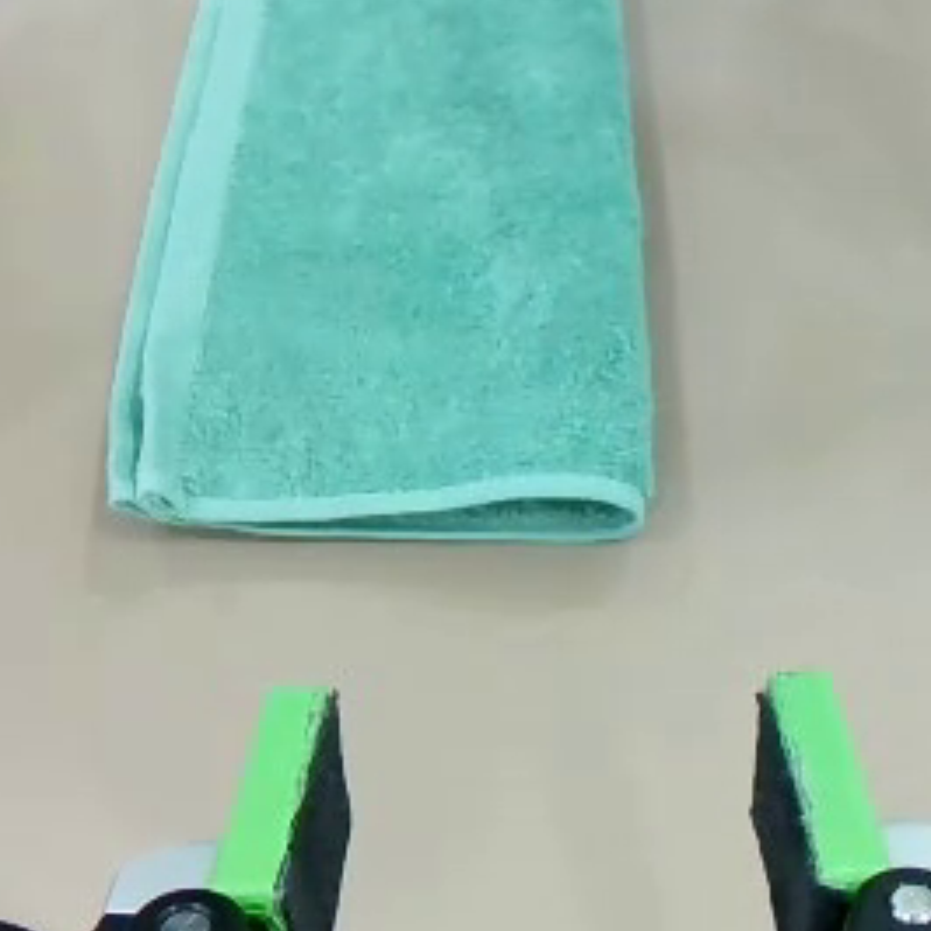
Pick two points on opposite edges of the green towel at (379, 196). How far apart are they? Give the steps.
Physical span ≈ 17.7 cm
Endpoints: (152, 196), (635, 196)
Span in the image = 635 − 152 = 483 px
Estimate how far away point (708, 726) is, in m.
0.353
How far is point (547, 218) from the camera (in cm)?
44.1
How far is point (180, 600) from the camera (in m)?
0.367
